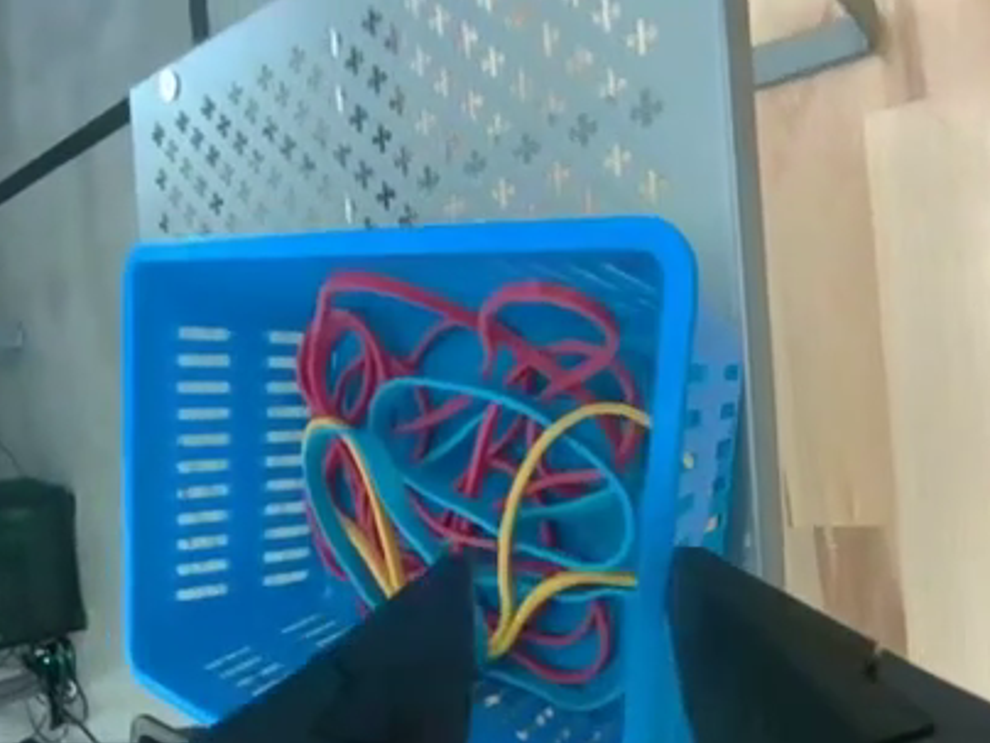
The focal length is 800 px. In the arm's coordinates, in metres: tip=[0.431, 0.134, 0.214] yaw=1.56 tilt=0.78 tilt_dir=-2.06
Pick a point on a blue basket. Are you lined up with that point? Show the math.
Blue basket: pixel (238, 606)
Spot straight below the gripper: (779, 536)
Offset right in the image ≈ -0.135 m
Offset up in the image ≈ -0.026 m
Image right, in the arm's axes = (cos(yaw), sin(yaw)) = (cos(1.56), sin(1.56)) = (0.011, 1.000)
Image up, in the arm's axes = (-sin(yaw), cos(yaw)) = (-1.000, 0.011)
Move = offset right × image right + offset up × image up = -0.135 × (0.011, 1.000) + (-0.026) × (-1.000, 0.011) = (0.025, -0.135) m
Goal = tip + move = (0.431, 0.134) + (0.025, -0.135) = (0.456, -0.001) m
Distance to move = √(0.025² + (-0.135)²) = 0.137 m
Lined up (within 0.02 m)? 0.137 ≥ 0.02, so no
